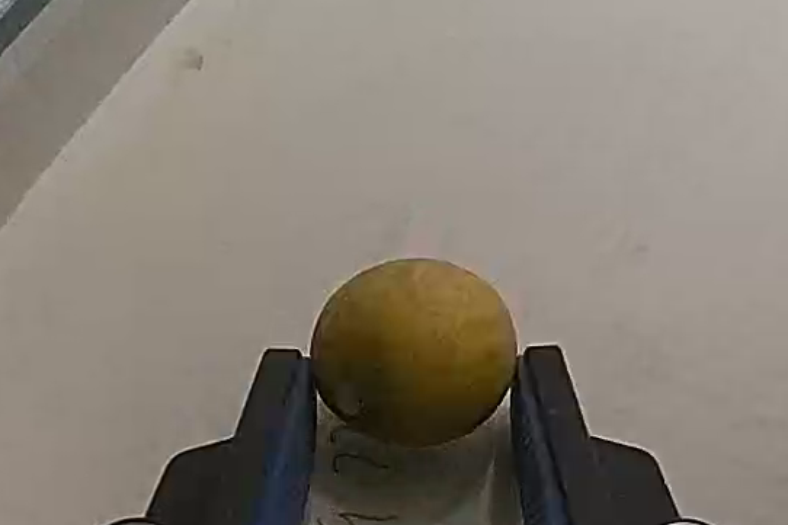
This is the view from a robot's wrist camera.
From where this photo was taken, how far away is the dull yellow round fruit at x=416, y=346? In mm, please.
roughly 109 millimetres
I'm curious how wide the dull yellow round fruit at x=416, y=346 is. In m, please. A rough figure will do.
roughly 0.03 metres
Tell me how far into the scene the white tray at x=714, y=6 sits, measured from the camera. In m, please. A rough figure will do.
roughly 0.18 metres
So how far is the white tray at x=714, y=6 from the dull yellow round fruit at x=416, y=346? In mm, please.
roughly 106 millimetres
